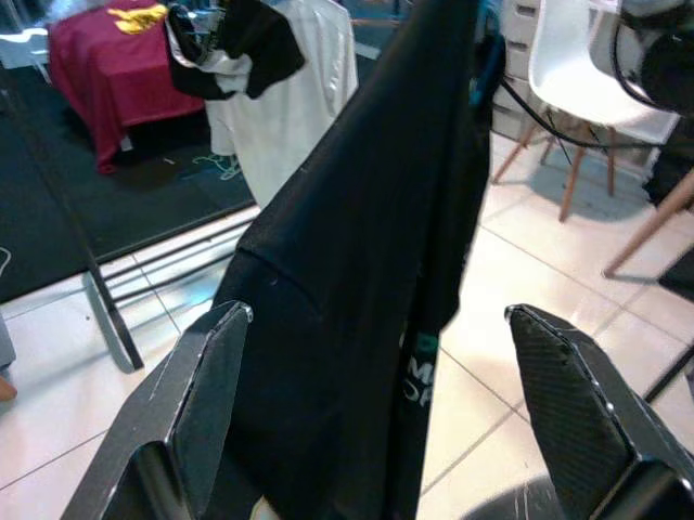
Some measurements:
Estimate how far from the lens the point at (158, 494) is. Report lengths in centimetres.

About 6.4 cm.

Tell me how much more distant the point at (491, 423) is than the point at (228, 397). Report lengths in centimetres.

About 94.0 cm.

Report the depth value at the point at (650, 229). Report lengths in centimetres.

About 121.5 cm.

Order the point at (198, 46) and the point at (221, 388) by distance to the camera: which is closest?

The point at (221, 388).

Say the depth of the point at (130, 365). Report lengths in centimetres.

About 113.6 cm.

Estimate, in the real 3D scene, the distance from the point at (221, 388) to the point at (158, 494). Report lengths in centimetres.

About 2.1 cm.

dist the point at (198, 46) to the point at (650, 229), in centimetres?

About 126.8 cm.

